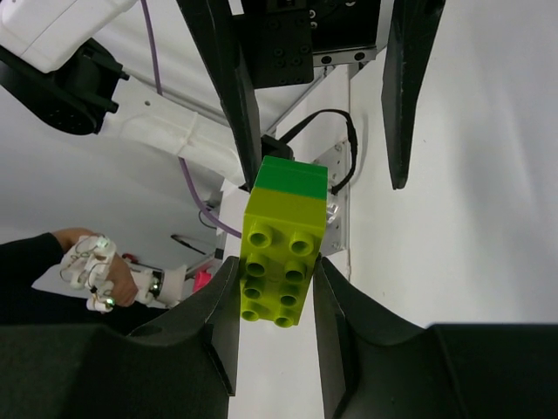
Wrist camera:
Along the optical axis, point (12, 216) is offset behind point (509, 225) by 1267 millimetres.
Along the optical axis, point (144, 157) is offset behind point (350, 402) by 1124 millimetres.
Along the optical axis, point (235, 69) is offset behind point (341, 341) by 82 millimetres.
